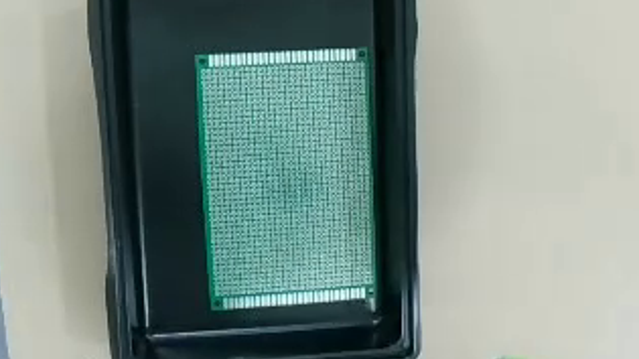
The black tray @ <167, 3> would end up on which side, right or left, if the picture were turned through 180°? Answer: Right.
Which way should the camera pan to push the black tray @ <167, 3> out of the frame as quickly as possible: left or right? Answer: Right.
